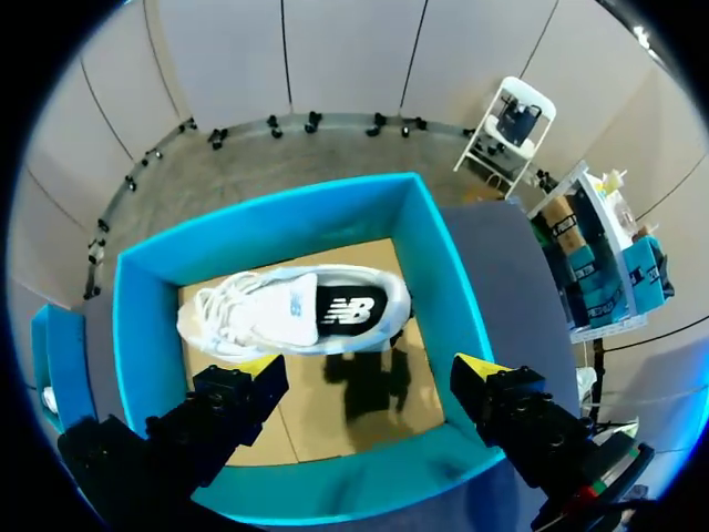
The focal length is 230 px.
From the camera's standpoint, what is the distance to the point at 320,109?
1.42m

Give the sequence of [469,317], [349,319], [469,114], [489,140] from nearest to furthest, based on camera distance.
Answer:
[469,317] < [349,319] < [469,114] < [489,140]

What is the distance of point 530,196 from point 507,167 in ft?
1.05

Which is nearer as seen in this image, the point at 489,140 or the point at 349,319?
the point at 349,319

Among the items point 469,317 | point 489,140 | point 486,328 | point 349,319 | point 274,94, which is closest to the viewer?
point 469,317

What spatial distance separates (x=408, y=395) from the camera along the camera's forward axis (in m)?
0.28

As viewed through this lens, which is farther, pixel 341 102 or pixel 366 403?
pixel 341 102

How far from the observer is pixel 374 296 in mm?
266

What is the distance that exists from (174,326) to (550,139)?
2.43 m

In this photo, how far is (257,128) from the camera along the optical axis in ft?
4.77

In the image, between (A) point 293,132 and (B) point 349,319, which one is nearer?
(B) point 349,319

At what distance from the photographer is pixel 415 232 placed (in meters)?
0.26

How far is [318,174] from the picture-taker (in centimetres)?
134.3

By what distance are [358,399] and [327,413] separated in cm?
4.5

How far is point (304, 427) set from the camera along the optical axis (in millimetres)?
246

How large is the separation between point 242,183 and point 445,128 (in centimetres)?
162.8

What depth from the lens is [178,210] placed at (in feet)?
3.80

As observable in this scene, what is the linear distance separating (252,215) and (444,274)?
0.20 meters

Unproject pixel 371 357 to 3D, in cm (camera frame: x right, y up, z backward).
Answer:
(0.2, -10.9, -28.8)

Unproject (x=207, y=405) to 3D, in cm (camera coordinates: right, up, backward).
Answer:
(-5.6, -4.6, -5.6)

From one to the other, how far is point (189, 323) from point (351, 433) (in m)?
0.24

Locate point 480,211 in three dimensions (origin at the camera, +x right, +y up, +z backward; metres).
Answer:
(0.210, 0.118, -0.401)

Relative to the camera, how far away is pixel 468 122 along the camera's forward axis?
1.52 metres
